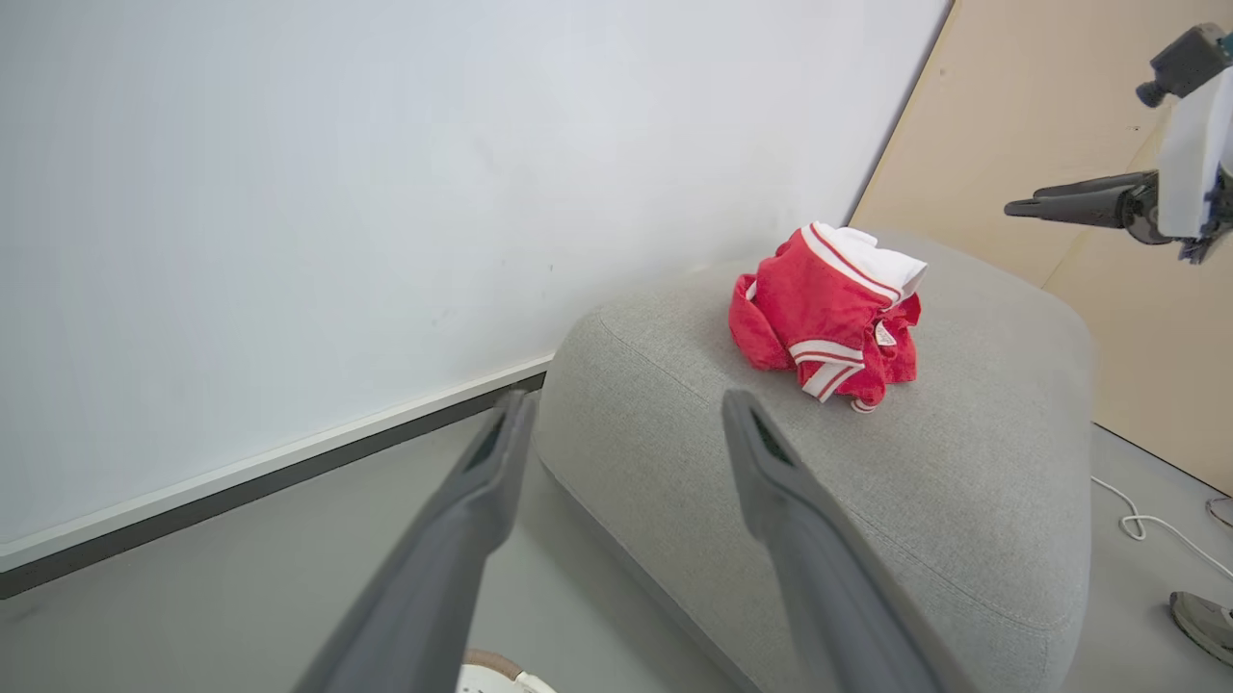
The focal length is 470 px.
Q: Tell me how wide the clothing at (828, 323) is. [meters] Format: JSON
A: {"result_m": 0.17}
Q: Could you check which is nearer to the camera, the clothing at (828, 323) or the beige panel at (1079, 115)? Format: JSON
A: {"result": "clothing"}
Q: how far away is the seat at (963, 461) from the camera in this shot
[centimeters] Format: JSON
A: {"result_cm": 42}
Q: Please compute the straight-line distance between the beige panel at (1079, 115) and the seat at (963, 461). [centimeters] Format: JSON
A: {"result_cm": 132}
